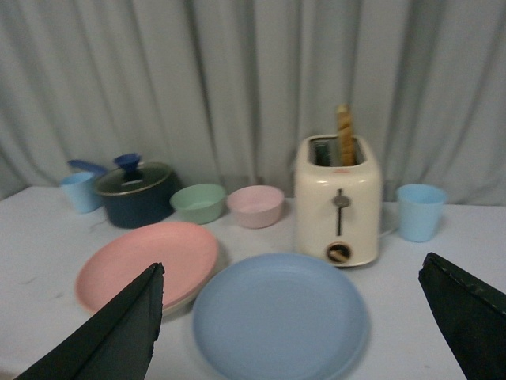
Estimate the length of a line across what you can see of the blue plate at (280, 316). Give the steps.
Real size ≈ 22.5 cm
Edges: (194, 316), (367, 316)
Size in pixels = 367 − 194 = 173 px
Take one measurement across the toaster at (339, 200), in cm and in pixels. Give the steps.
Real size ≈ 12.7 cm
Edges: (295, 200), (381, 200)
Size in pixels = 381 − 295 = 86 px
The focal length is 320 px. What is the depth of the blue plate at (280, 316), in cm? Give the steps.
Distance from the camera = focal length × real size ÷ size in pixels = 320 × 22.5 ÷ 173 = 41.6 cm
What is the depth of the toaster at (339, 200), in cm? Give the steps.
Distance from the camera = focal length × real size ÷ size in pixels = 320 × 12.7 ÷ 86 = 47.3 cm
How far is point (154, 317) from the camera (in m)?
0.091
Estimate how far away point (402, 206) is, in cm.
54.3
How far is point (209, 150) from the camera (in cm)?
70.5
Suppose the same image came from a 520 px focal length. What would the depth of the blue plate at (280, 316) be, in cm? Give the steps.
Distance from the camera = focal length × real size ÷ size in pixels = 520 × 22.5 ÷ 173 = 67.6 cm
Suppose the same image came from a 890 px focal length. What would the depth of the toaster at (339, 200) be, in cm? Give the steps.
Distance from the camera = focal length × real size ÷ size in pixels = 890 × 12.7 ÷ 86 = 131.4 cm
